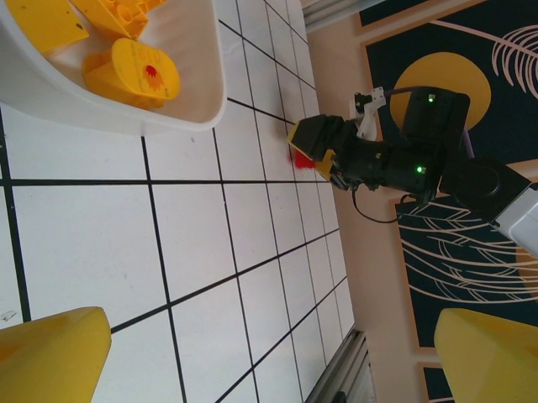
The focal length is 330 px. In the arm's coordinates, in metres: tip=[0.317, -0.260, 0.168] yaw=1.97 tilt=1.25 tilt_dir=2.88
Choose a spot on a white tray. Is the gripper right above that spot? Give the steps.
White tray: at (45, 88)
Going straight down, the gripper lands: left of the image
Gap right in the image: about -0.030 m (measured parallel to the ground, though from here the point appears right of the landing spot)
Gap up in the image: about 0.105 m
Image right, in the arm's axes = (cos(yaw), sin(yaw)) = (cos(1.97), sin(1.97)) = (-0.389, 0.921)
Image up, in the arm's axes = (-sin(yaw), cos(yaw)) = (-0.921, -0.389)
Move = gap right * image right + gap up * image up = -0.030 * (-0.389, 0.921) + 0.105 * (-0.921, -0.389) = (-0.085, -0.068) m
New position = tip + move = (0.317, -0.260) + (-0.085, -0.068) = (0.232, -0.328) m
Length of the move = sqrt((-0.085)^2 + (-0.068)^2) = 0.109 m
Lined up (within 0.02 m)? 0.109 >= 0.02, so no
